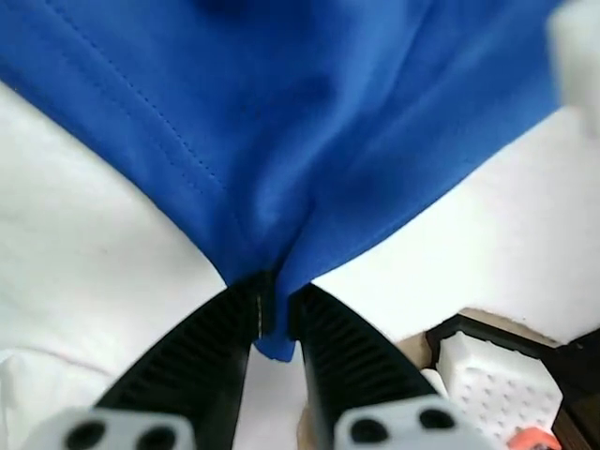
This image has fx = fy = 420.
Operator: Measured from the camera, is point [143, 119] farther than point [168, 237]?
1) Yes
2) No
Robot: 2
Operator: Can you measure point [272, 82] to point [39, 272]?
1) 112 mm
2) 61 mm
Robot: 1
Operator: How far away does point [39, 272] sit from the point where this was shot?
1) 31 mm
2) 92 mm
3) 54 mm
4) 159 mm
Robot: 4
